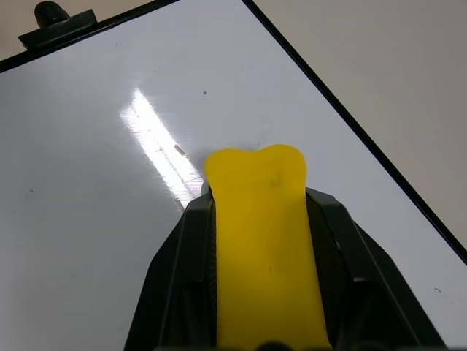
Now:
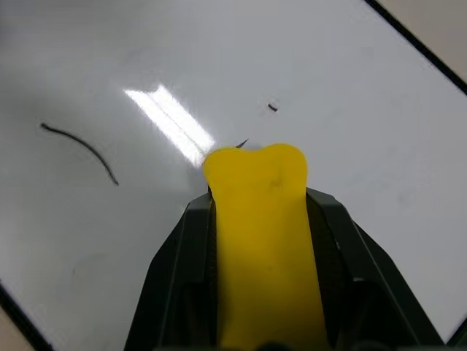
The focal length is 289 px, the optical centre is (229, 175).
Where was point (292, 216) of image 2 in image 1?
moved
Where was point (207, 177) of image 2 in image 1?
moved
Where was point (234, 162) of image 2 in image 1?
moved
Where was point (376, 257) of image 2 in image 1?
on the gripper
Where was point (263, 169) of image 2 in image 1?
moved
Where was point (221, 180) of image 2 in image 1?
moved
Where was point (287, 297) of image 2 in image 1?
moved
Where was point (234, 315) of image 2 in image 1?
moved
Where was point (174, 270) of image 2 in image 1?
on the gripper
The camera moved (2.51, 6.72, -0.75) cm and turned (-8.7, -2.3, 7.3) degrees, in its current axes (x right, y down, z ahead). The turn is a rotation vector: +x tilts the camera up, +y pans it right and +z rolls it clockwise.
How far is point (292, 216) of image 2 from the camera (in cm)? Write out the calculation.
In image 1: it moved, so can't triangulate
Depth by eye ≈ 8.7 cm
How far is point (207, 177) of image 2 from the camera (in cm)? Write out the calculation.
In image 1: it moved, so can't triangulate
Depth by eye ≈ 9.4 cm
